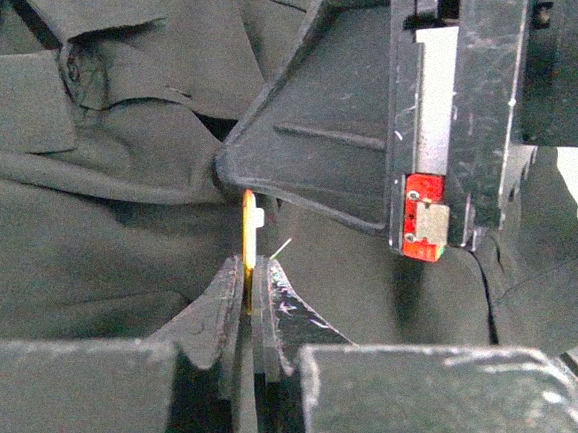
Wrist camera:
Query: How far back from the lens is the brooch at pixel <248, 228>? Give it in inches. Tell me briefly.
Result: The brooch at pixel <248, 228> sits about 5.4 inches away.
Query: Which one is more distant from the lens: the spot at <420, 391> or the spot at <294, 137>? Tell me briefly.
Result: That's the spot at <294, 137>.
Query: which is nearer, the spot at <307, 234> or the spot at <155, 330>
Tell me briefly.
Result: Should be the spot at <155, 330>.
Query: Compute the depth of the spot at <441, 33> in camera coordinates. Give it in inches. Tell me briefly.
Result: The spot at <441, 33> sits about 3.4 inches away.
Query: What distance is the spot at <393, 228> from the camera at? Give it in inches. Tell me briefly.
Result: It's about 4.0 inches away.
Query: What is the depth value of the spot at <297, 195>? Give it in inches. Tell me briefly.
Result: Around 5.5 inches.
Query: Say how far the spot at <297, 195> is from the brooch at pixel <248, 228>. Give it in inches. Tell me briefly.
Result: It's about 0.7 inches.
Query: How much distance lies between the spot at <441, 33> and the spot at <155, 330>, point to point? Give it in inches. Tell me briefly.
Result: It's about 6.8 inches.
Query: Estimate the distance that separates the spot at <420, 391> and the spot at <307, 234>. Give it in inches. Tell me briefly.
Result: Around 9.1 inches, point to point.
